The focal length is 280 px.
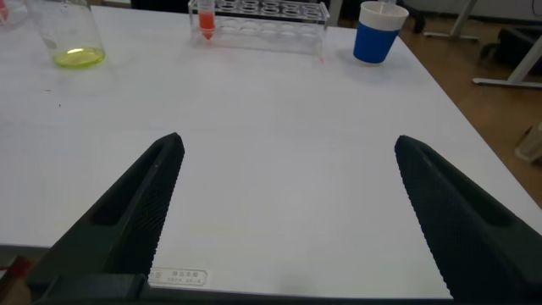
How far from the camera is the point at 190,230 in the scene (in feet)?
0.791

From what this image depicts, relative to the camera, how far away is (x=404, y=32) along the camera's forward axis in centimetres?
271.0

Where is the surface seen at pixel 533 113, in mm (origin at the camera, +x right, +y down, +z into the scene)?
(1758, -282, 1804)

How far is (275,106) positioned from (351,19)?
2979 mm

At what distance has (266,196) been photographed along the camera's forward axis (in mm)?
274

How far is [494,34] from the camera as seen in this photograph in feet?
9.420

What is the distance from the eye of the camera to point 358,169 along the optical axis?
1.017 feet

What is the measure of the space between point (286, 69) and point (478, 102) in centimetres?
198.6

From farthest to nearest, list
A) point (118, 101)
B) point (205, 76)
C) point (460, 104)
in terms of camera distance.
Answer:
point (460, 104) → point (205, 76) → point (118, 101)

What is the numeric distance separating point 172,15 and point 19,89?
1.132ft

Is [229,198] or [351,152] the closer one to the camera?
[229,198]

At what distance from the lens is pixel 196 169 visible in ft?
0.956

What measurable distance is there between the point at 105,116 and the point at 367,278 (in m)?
0.343

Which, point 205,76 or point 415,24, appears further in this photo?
point 415,24

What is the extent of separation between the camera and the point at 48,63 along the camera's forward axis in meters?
0.421

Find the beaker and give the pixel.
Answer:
(73,38)

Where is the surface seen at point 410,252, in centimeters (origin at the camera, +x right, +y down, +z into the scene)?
(12.6, 8.6, 24.2)

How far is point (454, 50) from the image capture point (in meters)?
2.479
